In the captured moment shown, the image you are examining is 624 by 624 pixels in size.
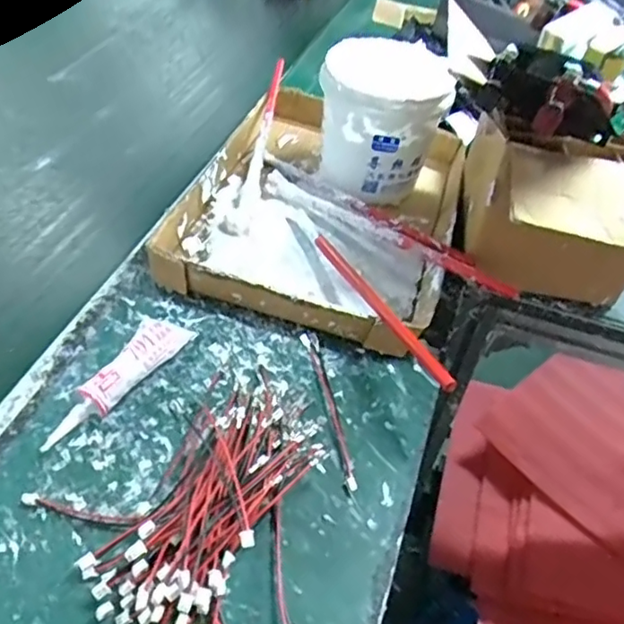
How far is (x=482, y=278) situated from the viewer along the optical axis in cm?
51.1

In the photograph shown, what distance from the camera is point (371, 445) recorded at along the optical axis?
43.8 centimetres

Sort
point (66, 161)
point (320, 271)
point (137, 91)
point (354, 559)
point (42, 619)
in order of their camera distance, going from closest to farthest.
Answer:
1. point (42, 619)
2. point (354, 559)
3. point (320, 271)
4. point (66, 161)
5. point (137, 91)

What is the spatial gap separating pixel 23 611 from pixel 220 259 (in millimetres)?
308

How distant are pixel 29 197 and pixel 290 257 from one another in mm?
286

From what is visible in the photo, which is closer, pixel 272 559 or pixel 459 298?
pixel 272 559

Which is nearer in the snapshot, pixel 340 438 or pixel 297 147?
pixel 340 438

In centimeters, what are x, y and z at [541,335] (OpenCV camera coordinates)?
(21.5, 2.2, 58.3)

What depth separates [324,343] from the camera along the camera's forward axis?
0.497m

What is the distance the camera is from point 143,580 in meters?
0.348

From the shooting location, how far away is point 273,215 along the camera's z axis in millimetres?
600

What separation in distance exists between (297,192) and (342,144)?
0.063 meters

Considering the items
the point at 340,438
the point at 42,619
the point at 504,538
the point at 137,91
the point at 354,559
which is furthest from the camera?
the point at 504,538

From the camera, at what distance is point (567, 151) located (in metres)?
0.482

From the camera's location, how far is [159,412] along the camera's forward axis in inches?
17.28

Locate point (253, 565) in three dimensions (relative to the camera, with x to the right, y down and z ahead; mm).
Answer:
(-35, 151, 371)

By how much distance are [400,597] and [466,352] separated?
2.059 feet

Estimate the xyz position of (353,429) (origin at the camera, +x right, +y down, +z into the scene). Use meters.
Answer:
(0.030, 0.084, 0.446)

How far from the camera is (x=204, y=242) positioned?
22.25 inches

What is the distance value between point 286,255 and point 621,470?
2.272 ft

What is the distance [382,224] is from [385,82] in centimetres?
13.0

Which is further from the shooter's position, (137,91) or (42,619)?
(137,91)

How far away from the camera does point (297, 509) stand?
40.0 centimetres
